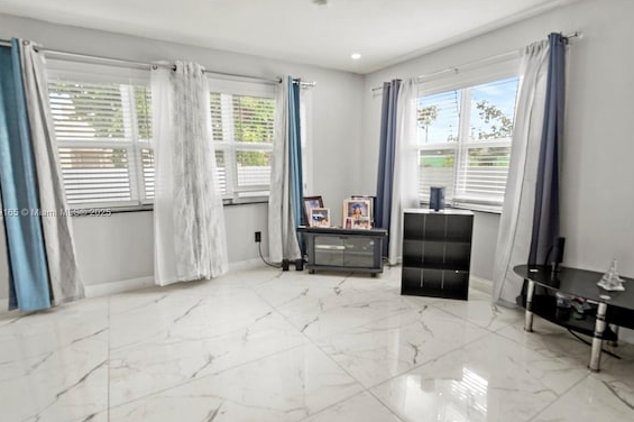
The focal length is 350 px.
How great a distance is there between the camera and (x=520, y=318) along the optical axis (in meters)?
2.55

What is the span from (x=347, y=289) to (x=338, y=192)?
1.44 m

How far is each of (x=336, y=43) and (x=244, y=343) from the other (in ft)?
8.58

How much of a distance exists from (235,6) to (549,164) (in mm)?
2446

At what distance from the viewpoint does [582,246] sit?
2373 mm

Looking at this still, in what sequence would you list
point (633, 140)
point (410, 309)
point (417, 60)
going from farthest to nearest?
1. point (417, 60)
2. point (410, 309)
3. point (633, 140)

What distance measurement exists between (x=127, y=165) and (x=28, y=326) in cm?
140

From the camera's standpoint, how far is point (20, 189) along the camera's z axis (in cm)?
262

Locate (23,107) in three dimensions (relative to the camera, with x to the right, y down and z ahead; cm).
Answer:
(-208, -74, 254)

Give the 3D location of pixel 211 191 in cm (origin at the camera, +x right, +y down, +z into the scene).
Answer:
(-99, -18, 330)

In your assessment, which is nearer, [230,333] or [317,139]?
[230,333]

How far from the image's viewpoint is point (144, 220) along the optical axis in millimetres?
3209

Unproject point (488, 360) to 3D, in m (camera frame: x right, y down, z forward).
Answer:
(1.01, 0.88, 2.01)

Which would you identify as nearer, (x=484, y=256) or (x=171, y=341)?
(x=171, y=341)

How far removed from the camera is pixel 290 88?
3600mm

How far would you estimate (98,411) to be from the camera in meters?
1.66

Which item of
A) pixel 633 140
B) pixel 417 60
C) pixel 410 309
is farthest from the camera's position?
pixel 417 60

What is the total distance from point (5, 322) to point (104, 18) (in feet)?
7.70

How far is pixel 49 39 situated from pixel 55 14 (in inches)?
9.3

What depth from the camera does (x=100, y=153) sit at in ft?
9.78

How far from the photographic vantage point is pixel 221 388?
180 cm

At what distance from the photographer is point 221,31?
292 cm

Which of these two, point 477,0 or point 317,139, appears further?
point 317,139
